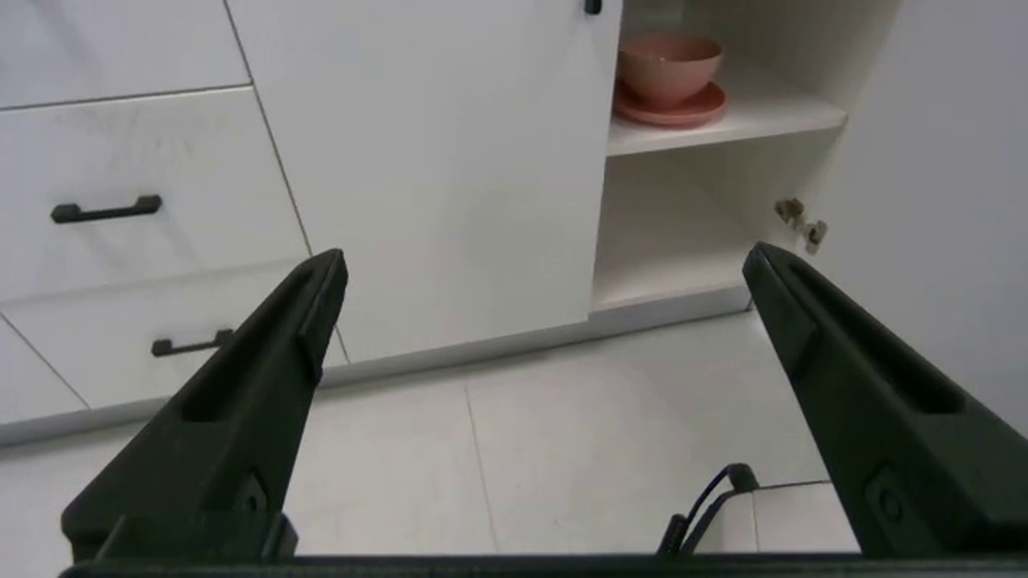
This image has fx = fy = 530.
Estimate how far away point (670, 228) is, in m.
0.98
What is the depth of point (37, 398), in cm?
71.8
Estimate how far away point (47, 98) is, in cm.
48.8
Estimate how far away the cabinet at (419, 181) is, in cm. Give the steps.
Physical size ≈ 37.8 cm
Opposite edges: (289, 181), (601, 181)
Size in the image = 601 - 289 = 312 px
Distance = focal length × physical size / size in the image = 530 × 37.8 / 312 = 64.2 cm
